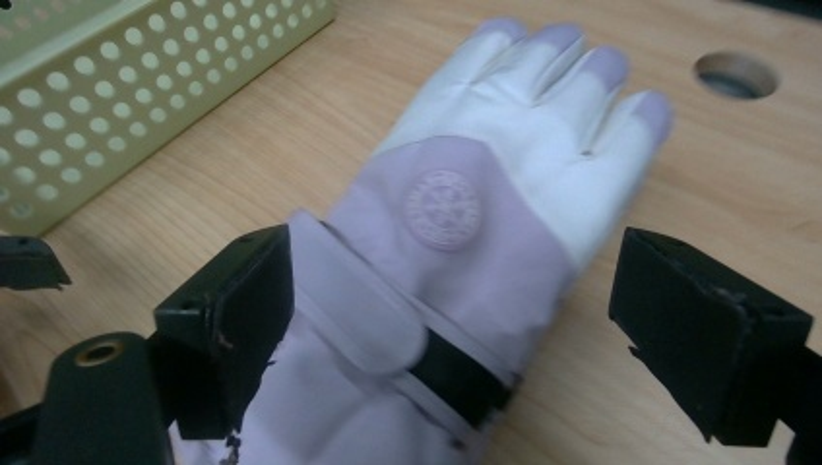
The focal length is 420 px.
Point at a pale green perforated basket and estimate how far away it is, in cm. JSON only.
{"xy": [121, 66], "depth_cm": 23.3}
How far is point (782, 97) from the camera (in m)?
0.265
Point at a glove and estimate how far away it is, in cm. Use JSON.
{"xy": [481, 208], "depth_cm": 15.6}
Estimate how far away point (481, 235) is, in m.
0.153
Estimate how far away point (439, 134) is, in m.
0.172
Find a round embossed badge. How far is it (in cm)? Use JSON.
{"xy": [442, 208], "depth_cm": 15.5}
